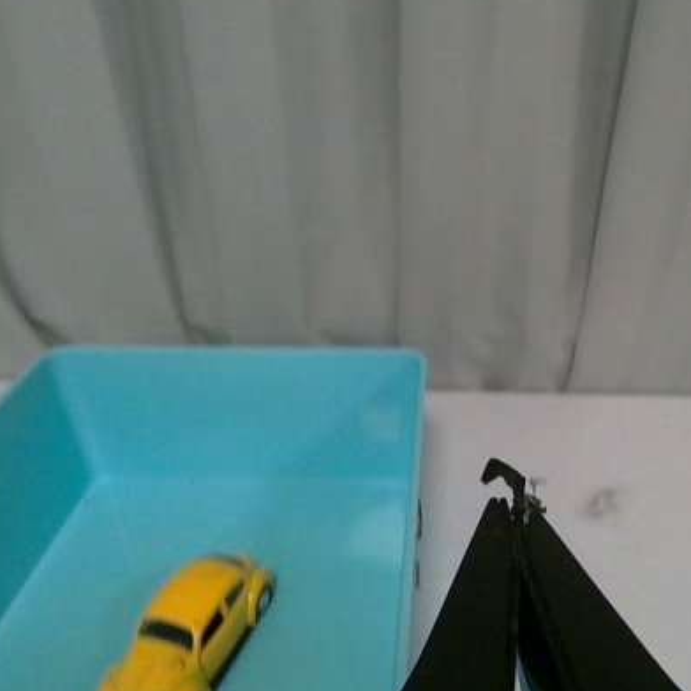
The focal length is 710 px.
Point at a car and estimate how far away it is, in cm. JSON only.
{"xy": [193, 630], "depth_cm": 33.1}
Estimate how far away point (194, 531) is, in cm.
44.4
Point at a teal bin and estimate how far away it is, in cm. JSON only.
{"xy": [126, 462], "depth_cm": 48.0}
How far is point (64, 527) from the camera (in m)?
0.445
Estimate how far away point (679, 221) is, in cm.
46.7
